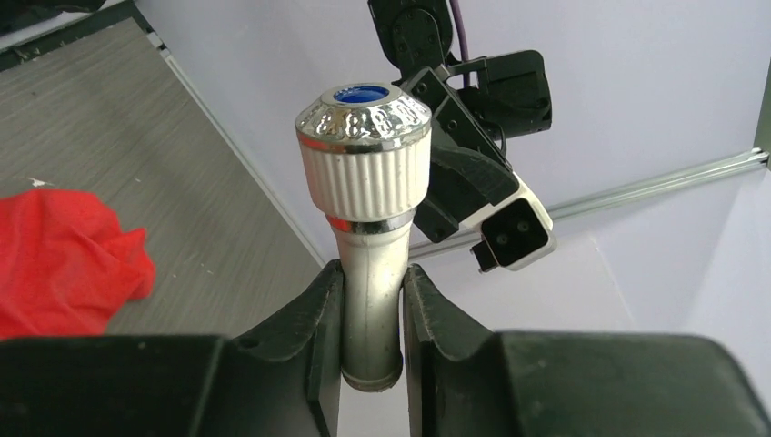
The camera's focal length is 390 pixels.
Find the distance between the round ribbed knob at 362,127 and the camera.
About 9.9 centimeters
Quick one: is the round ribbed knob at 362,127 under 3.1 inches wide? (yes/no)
Yes
